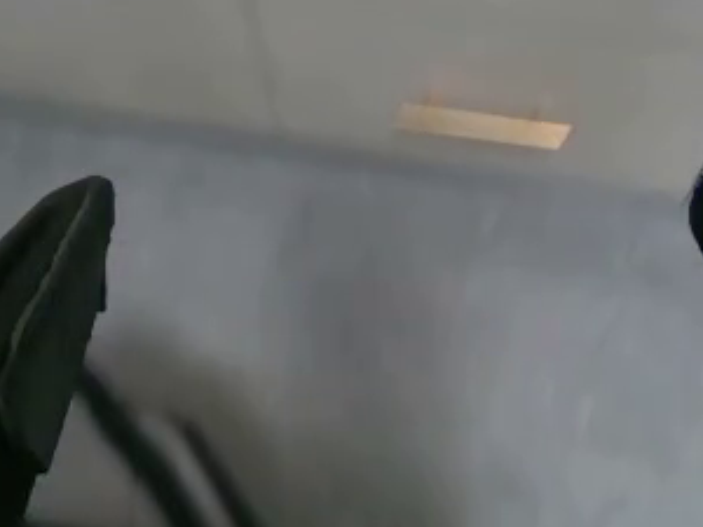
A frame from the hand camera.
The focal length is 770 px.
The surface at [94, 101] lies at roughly 880 mm from the camera.
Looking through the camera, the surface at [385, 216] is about 811 mm away.
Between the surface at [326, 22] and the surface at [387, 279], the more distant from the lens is the surface at [387, 279].
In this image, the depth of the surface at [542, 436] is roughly 697 mm.
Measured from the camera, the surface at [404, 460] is 706 mm away.
